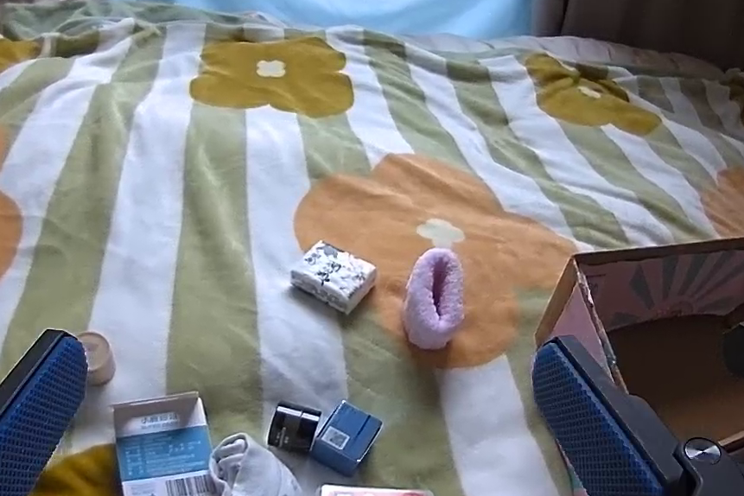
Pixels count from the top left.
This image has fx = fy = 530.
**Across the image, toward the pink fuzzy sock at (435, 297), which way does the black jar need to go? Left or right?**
Right.

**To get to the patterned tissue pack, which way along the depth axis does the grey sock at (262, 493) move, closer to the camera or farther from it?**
Farther.

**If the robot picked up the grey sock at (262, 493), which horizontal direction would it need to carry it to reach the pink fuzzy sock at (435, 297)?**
Right.

